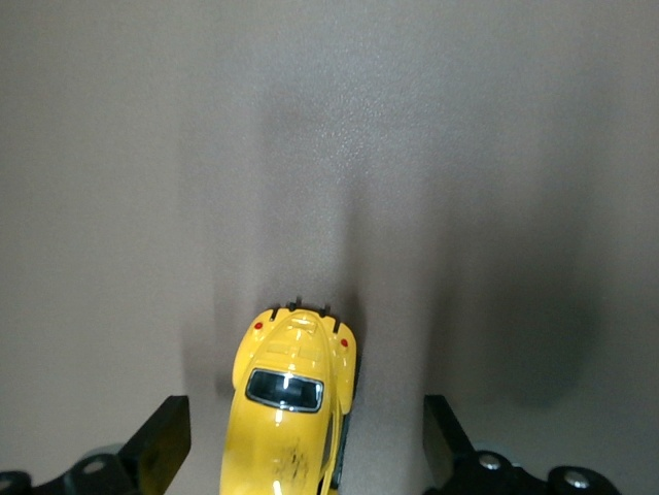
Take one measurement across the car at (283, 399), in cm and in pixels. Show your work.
Real size ≈ 4.4 cm
Endpoints: (233, 394), (351, 407)
Size in the image = √((351 − 233)² + (407 − 394)²) = 119 px
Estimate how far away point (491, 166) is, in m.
0.137
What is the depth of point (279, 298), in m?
0.157
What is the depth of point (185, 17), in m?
0.145
